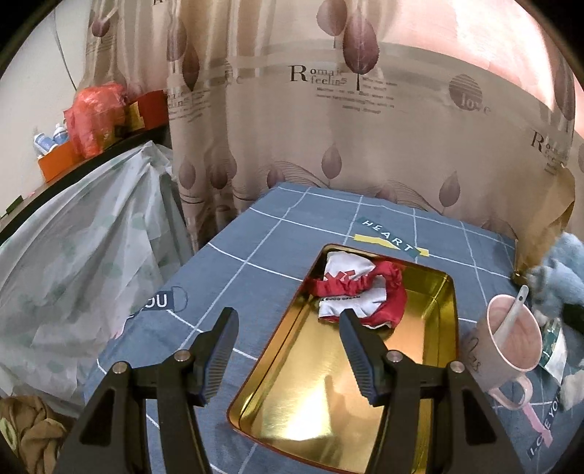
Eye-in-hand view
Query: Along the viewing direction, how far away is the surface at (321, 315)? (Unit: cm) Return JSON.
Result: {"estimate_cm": 24.3}
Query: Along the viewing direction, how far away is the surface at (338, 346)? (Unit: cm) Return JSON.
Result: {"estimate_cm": 22.4}
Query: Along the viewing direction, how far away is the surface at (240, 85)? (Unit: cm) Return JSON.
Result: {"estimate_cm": 38.2}
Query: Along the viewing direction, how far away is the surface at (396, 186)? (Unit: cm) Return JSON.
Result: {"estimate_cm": 45.0}
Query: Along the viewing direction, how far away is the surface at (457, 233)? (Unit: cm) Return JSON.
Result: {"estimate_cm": 36.9}
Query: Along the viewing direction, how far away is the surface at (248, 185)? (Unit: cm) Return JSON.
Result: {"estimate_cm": 56.7}
